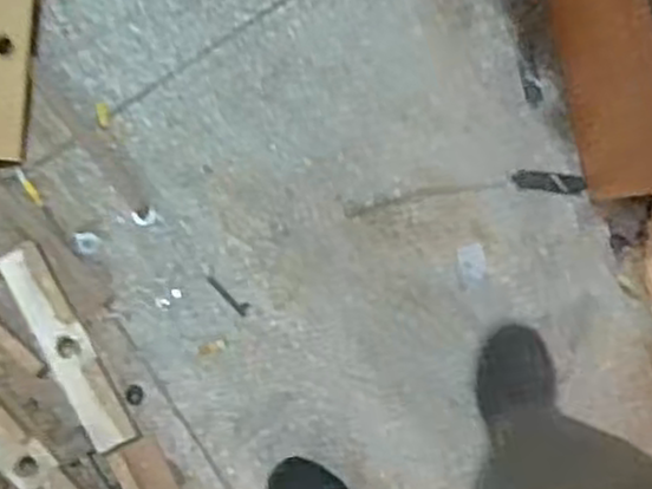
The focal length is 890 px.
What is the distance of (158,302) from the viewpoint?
122.1 cm

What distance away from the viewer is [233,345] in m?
1.230

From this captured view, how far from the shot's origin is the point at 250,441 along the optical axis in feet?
4.005

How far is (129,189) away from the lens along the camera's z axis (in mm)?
1210

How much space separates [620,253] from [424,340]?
28.5cm

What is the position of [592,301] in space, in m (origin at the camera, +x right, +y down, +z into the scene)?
(0.352, 0.078, 1.264)

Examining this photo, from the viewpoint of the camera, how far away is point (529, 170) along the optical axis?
1.255 metres

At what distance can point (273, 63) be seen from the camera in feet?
4.074

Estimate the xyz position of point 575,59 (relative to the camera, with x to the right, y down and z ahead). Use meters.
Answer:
(0.322, -0.242, 1.247)

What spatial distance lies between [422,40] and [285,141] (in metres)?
0.224

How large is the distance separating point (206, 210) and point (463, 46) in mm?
407

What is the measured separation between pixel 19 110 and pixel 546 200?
0.723 metres

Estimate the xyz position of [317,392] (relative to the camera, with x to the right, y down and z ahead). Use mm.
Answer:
(-14, 204, 1232)

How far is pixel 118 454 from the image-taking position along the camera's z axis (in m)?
1.181

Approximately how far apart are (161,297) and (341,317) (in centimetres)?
25.1

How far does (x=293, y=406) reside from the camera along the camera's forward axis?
122.7 cm

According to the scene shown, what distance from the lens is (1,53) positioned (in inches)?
46.03

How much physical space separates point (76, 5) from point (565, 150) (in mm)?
692
